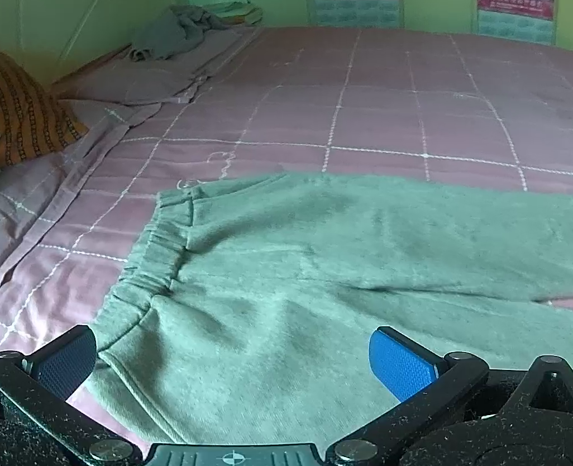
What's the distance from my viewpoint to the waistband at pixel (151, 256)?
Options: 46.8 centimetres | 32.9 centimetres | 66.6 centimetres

46.8 centimetres

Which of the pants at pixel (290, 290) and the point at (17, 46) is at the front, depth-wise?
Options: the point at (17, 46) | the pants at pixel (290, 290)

the pants at pixel (290, 290)

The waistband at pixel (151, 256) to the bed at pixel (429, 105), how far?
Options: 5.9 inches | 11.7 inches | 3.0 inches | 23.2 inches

23.2 inches

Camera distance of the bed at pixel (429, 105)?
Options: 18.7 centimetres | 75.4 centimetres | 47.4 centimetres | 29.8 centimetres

75.4 centimetres

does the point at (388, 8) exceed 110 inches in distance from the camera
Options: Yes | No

No

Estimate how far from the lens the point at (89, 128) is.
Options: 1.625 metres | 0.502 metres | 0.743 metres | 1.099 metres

0.743 metres

